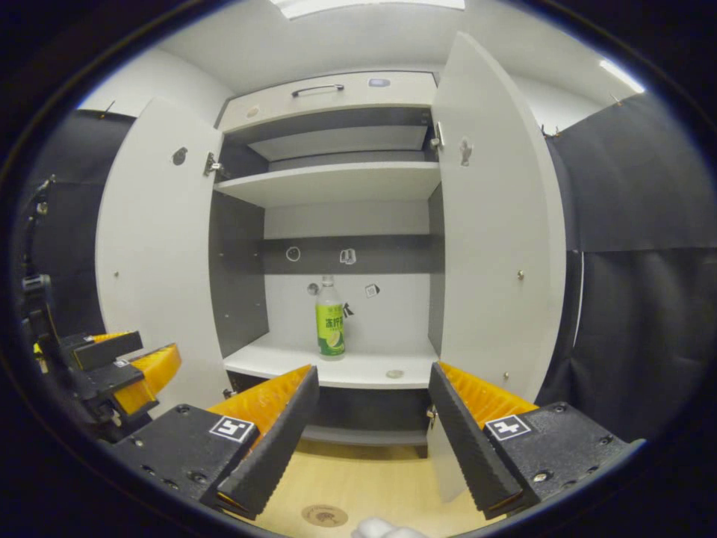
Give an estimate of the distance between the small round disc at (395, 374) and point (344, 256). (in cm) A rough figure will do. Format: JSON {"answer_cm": 39}
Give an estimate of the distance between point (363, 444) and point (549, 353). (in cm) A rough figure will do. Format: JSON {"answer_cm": 56}
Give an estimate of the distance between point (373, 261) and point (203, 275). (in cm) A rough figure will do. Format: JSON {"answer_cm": 44}
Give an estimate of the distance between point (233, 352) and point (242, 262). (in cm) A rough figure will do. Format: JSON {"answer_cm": 26}
